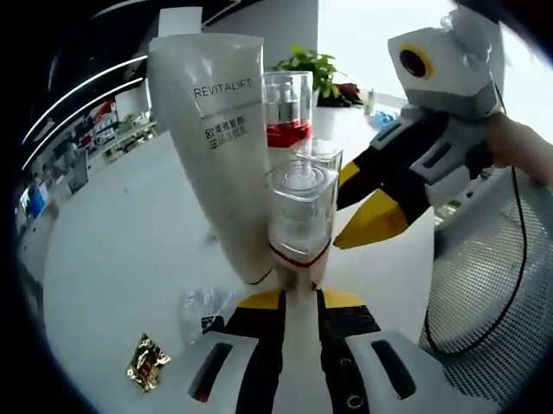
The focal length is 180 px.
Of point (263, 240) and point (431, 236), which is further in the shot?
point (431, 236)

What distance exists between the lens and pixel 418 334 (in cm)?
9.5

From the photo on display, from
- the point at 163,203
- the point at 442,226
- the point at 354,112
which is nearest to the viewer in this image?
the point at 442,226

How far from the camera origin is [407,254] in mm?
165

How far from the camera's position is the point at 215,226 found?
0.302 feet

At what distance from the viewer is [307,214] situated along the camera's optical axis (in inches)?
2.85

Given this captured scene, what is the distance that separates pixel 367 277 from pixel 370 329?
112 mm

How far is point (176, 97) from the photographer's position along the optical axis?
0.161 feet

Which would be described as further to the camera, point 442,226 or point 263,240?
point 442,226

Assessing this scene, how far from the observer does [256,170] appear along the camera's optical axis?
0.298 ft

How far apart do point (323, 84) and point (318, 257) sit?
3.014ft

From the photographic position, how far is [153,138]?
30.56 inches

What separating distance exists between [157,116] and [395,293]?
9.984 ft

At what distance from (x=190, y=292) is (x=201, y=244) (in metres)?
0.065

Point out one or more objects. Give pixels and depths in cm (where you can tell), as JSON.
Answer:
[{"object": "black cable", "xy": [524, 251]}, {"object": "small clear-capped bottle", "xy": [299, 219]}, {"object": "plant", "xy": [307, 68], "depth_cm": 69.7}, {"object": "mesh basket", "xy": [489, 293]}, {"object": "counter", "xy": [121, 224]}, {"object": "clear packet", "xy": [206, 306]}]

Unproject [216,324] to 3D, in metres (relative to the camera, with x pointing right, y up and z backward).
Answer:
(-0.055, -0.101, -0.131)

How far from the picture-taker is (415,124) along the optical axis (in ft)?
0.324

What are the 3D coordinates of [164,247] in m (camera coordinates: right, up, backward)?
(-0.149, -0.052, -0.206)
